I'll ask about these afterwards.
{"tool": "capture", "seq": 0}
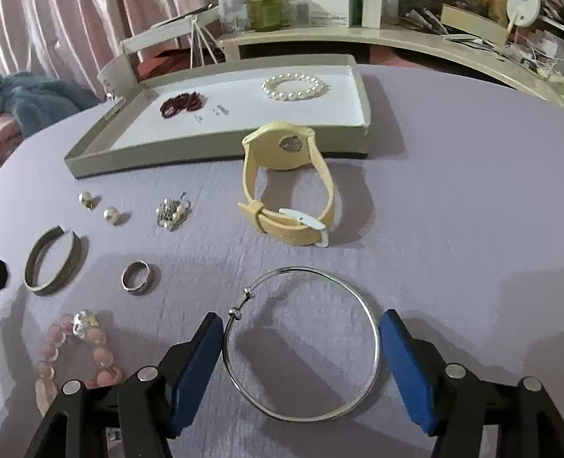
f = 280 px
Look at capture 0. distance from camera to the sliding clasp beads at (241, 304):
136 millimeters.
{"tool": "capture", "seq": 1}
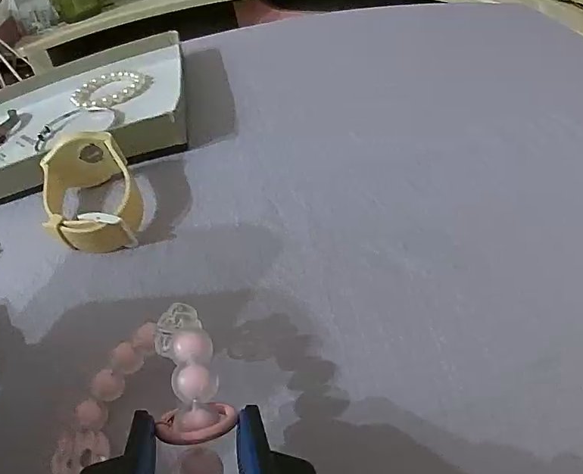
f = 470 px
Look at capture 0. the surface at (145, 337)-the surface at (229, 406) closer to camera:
The surface at (229, 406).
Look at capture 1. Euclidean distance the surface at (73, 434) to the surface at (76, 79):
371 millimeters.
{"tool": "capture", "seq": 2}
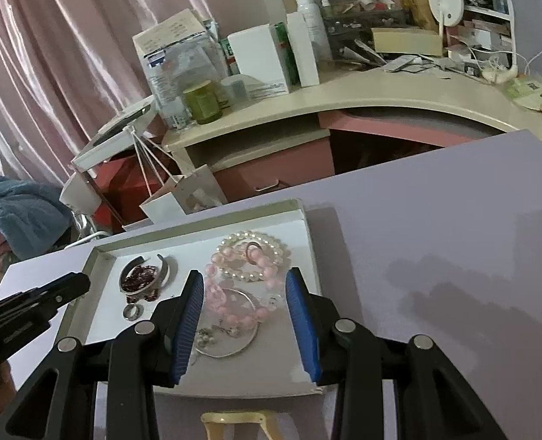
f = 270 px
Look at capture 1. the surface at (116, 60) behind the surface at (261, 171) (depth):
149 millimeters.
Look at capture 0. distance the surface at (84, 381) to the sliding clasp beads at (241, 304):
106 millimeters.
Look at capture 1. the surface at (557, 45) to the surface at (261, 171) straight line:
361 millimeters.
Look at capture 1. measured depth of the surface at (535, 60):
357 millimeters.
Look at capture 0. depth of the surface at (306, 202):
177 millimeters.
